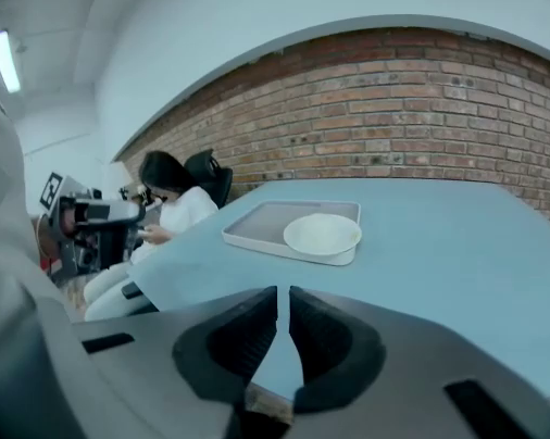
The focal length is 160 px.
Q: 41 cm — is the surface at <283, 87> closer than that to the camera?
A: no
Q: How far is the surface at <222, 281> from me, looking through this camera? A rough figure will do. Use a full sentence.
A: The distance from the camera to the surface at <222, 281> is 30 cm.
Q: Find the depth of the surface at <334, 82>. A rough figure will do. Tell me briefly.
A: The scene depth at the surface at <334, 82> is 57 cm.
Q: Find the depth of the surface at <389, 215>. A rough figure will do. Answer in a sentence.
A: The distance between the camera and the surface at <389, 215> comes out to 38 cm.
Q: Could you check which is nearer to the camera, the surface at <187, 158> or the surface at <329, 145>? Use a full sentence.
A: Of the surface at <187, 158> and the surface at <329, 145>, the camera is closer to the surface at <329, 145>.
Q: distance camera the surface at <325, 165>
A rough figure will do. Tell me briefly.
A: The depth of the surface at <325, 165> is 78 cm.
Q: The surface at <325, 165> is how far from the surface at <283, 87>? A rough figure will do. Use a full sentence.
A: In the real scene, the surface at <283, 87> and the surface at <325, 165> are separated by 47 cm, point to point.
